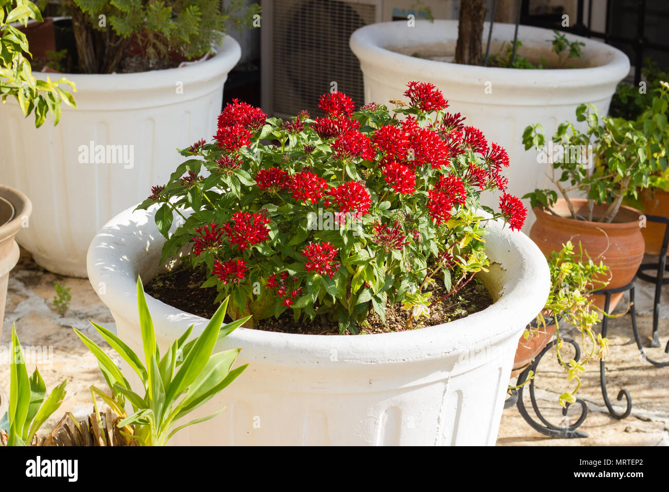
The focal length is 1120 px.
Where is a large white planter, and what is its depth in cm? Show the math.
Pixel: (342, 367)
Edges: (118, 333), (506, 376)
Size in the image = √((506 - 118)² + (376 - 333)²) = 390 px
Actual size ≈ 48.6 cm
Depth = focal length × actual size / size in the image = 1120 × 48.6 / 390 = 139.6 cm
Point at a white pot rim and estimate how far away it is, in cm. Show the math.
Pixel: (301, 351)
Edges: (94, 287), (532, 317)
Size in the image = √((532 - 94)² + (317 - 287)²) = 439 px
Actual size ≈ 55.4 cm
Depth = focal length × actual size / size in the image = 1120 × 55.4 / 439 = 141.3 cm
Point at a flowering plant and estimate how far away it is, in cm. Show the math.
Pixel: (336, 207)
Edges: (138, 207), (518, 199)
Size in the image = √((518 - 138)² + (207 - 199)²) = 380 px
Actual size ≈ 48.8 cm
Depth = focal length × actual size / size in the image = 1120 × 48.8 / 380 = 143.8 cm
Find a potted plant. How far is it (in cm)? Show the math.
Pixel: (339, 273)
Edges: (108, 223), (533, 316)
Size in the image = √((533 - 108)² + (316 - 223)²) = 435 px
Actual size ≈ 55.5 cm
Depth = focal length × actual size / size in the image = 1120 × 55.5 / 435 = 142.9 cm
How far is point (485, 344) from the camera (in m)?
1.393
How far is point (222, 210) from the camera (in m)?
1.443
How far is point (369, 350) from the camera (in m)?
1.332
